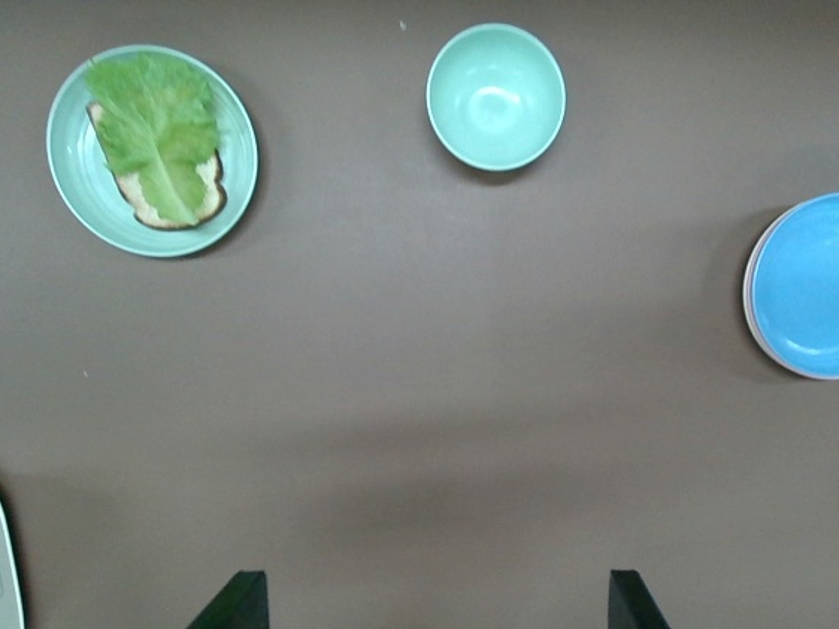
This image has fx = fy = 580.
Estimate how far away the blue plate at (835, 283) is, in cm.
63.4
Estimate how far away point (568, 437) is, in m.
0.655
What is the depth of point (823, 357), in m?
0.650
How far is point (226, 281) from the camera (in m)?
0.611
